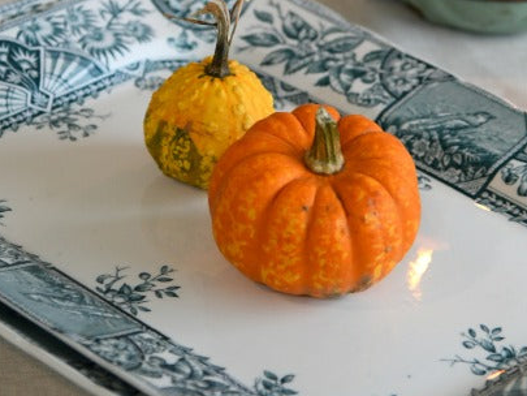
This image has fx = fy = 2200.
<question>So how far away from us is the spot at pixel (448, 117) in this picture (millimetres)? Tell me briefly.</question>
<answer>Approximately 1020 mm.</answer>
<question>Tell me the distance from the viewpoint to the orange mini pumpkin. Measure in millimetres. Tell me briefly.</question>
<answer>Around 900 mm.</answer>
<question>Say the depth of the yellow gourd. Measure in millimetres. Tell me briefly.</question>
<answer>Maybe 964 mm.</answer>
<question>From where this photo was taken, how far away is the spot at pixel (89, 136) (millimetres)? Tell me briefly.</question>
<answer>1018 mm, roughly.</answer>
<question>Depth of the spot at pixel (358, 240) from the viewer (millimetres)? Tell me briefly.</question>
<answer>Estimated at 897 mm.</answer>
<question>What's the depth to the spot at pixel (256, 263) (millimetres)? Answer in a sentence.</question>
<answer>That's 904 mm.</answer>
